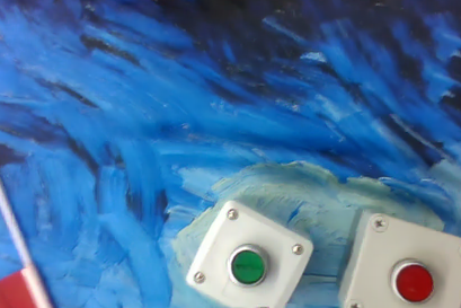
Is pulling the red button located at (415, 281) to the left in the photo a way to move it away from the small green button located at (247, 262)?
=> no
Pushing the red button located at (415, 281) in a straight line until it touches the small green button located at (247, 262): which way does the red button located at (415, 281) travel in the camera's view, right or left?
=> left
